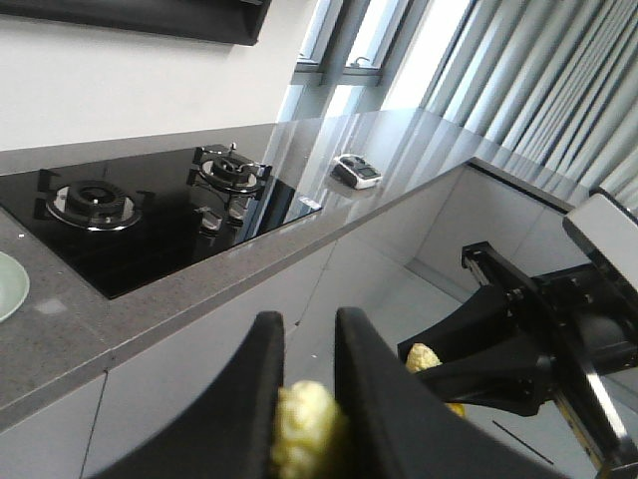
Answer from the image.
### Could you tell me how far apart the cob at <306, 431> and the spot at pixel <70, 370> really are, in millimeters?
661 millimeters

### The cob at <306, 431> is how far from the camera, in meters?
0.092 meters

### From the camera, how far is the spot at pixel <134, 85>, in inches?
48.6 inches

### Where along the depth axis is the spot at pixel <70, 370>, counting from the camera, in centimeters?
65.0 centimeters

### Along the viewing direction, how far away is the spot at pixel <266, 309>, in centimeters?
114.3 centimeters

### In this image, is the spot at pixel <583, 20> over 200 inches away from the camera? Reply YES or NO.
NO

